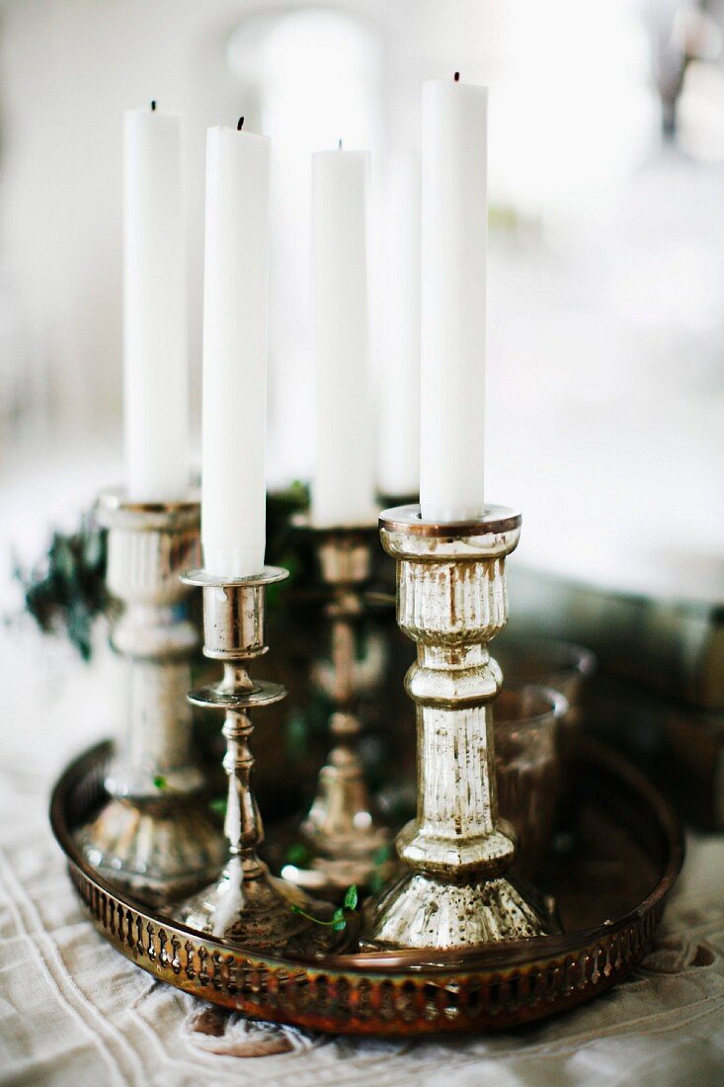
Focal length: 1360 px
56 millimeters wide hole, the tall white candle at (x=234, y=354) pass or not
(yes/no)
yes
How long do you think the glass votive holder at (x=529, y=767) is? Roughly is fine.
about 101 millimeters
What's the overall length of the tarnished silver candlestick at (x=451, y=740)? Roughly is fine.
about 192 millimeters
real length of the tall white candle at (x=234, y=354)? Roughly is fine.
about 203 millimeters
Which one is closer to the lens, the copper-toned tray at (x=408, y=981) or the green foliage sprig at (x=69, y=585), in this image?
the copper-toned tray
